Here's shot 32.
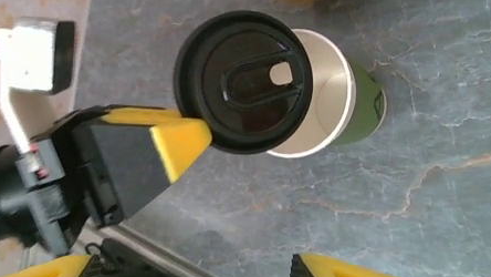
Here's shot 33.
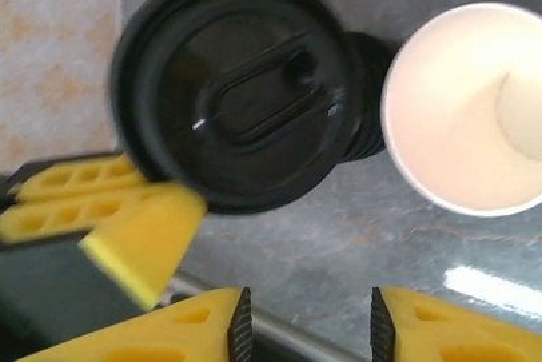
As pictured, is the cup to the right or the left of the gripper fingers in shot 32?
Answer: right
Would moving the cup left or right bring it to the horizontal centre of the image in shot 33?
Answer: left
